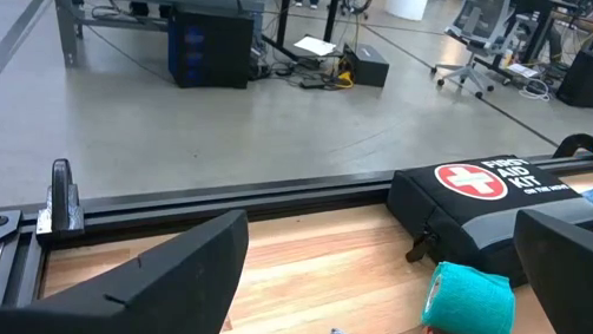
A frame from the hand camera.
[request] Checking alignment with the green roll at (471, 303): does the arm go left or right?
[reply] Right
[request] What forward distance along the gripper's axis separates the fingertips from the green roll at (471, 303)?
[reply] Roughly 10.7 cm
